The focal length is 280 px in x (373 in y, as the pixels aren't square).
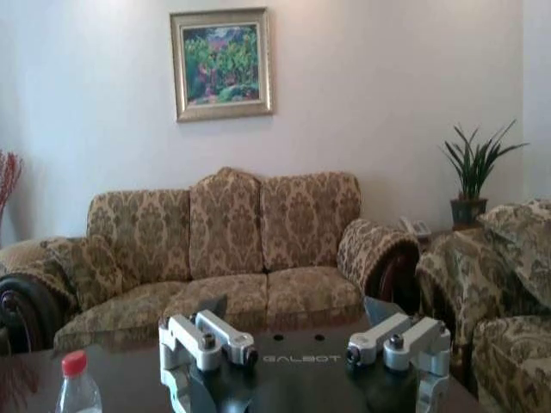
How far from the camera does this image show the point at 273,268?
200.6 cm

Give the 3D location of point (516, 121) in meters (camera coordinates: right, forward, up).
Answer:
(2.091, 2.434, 0.596)

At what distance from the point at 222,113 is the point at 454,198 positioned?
207.4 cm

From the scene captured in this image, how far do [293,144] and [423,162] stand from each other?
3.723 ft

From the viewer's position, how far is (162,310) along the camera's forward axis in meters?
1.532

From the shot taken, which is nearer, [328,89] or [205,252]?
[205,252]

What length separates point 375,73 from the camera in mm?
2366

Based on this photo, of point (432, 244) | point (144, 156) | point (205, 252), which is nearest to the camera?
point (432, 244)

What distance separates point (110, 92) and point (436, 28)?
2769 millimetres

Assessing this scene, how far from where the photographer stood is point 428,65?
2.380 meters

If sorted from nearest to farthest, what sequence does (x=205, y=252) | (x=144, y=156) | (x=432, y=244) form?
1. (x=432, y=244)
2. (x=205, y=252)
3. (x=144, y=156)

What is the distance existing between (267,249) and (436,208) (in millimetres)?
1527

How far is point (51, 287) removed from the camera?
1473 mm

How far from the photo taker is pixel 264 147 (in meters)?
2.360

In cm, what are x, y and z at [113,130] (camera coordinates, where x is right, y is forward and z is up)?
(-136.7, 229.6, 50.9)

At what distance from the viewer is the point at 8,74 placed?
2241 millimetres

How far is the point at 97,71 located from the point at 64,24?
1.229 ft

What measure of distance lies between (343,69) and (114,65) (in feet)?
6.217

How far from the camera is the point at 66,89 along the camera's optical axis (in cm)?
226.6

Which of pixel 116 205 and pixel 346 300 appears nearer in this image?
pixel 346 300

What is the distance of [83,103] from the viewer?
227.7 cm

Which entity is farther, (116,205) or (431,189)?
(431,189)

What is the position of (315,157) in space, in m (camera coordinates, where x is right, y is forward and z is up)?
(0.314, 2.377, 0.352)
